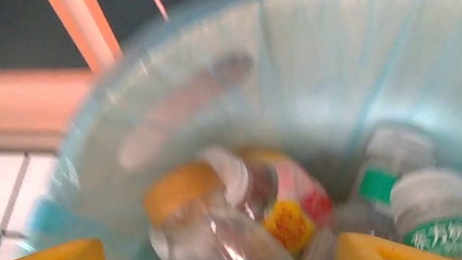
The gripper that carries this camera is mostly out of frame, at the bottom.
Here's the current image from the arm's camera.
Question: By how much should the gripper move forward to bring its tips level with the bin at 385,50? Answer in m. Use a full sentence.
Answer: Looking down the gripper's axis, the fingertips are behind the bin at 385,50 by 0.147m.

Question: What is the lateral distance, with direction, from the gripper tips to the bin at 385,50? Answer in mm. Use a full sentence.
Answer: Relative to the jaws, the side-to-side position of the bin at 385,50 is 90mm right.

